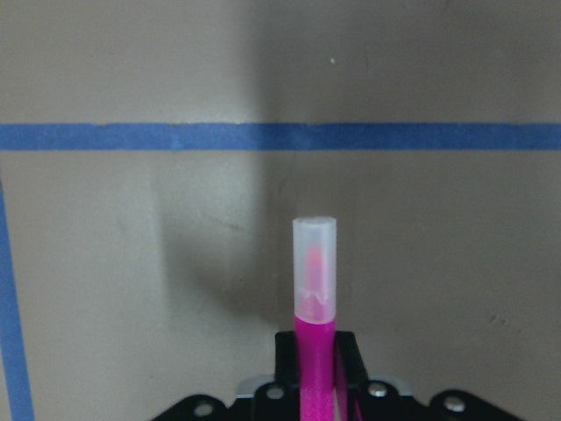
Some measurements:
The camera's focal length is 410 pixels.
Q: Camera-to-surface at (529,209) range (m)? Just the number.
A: 0.170
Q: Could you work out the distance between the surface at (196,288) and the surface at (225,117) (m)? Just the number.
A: 0.074
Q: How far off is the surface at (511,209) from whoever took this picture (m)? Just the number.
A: 0.170
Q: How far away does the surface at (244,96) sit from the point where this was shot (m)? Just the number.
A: 0.160
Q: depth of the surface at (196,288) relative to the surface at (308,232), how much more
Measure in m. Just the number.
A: 0.037
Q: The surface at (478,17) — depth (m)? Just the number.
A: 0.153
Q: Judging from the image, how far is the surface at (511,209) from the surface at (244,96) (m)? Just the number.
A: 0.120
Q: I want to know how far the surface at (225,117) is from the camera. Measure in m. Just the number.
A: 0.161
